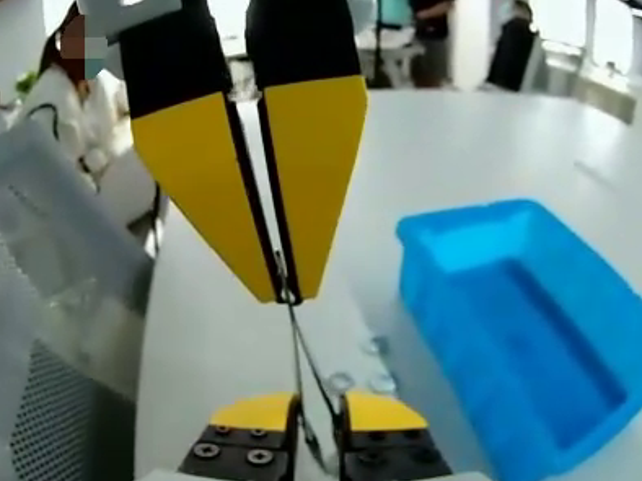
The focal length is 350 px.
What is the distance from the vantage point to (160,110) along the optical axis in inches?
2.50

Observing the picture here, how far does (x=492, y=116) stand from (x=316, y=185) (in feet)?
2.204

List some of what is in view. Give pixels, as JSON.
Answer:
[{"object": "thin metal tweezers", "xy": [297, 333]}]

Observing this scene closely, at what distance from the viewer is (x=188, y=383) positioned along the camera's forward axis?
0.576 feet

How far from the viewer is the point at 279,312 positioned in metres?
0.222

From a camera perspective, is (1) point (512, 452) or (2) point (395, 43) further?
(2) point (395, 43)

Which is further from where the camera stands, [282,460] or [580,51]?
[580,51]

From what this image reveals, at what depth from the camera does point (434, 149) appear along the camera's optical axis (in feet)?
1.470

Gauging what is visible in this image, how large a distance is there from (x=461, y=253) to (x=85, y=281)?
10.63 inches

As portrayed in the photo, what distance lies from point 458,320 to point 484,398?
0.137ft

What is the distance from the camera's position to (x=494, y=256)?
0.242 metres

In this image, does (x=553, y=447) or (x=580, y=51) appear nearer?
(x=553, y=447)

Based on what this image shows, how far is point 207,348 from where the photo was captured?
197 millimetres

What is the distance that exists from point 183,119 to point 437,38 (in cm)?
254.0

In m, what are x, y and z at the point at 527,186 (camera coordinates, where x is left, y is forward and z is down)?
(-0.247, 0.358, -0.061)

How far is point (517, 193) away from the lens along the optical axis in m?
0.344

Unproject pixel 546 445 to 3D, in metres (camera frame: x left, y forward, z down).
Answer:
(-0.085, 0.093, 0.079)

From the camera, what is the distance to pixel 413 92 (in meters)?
0.750
